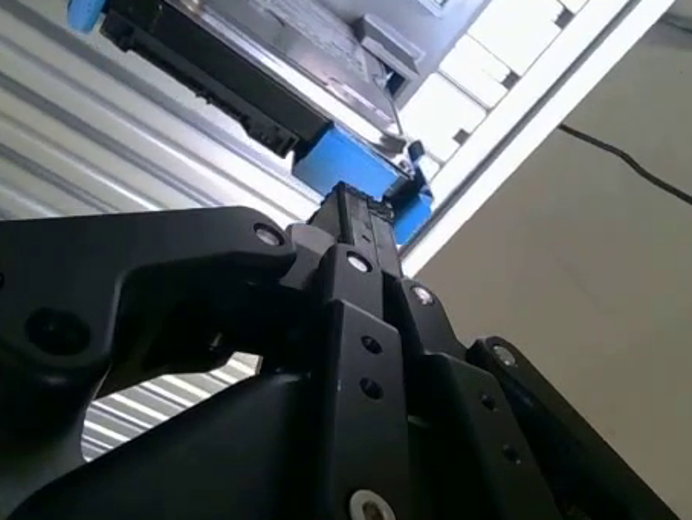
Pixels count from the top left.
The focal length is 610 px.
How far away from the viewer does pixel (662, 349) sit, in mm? 1465 mm
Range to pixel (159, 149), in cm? 34.7 cm
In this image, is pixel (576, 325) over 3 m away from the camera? no
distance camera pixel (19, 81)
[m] 0.323 m
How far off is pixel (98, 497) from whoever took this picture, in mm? 60 mm
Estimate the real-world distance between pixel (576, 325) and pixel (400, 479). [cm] 146.6 cm
